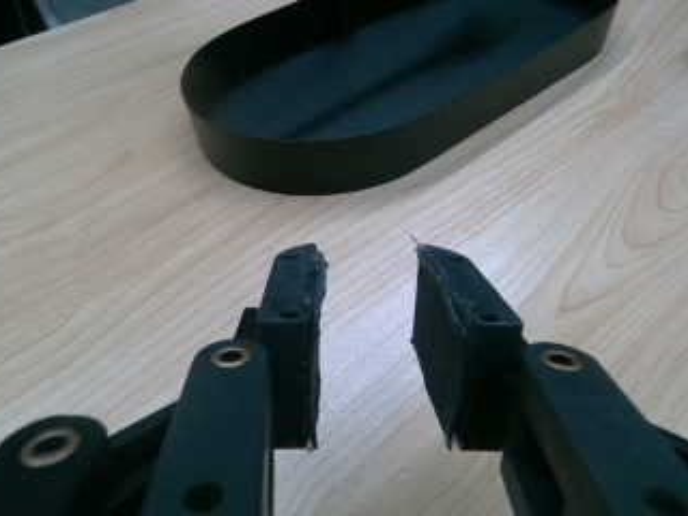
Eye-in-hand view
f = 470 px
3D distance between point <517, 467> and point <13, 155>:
30.8 cm
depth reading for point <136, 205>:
22.8 cm
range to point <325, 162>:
21.1 cm
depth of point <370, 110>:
26.8 cm
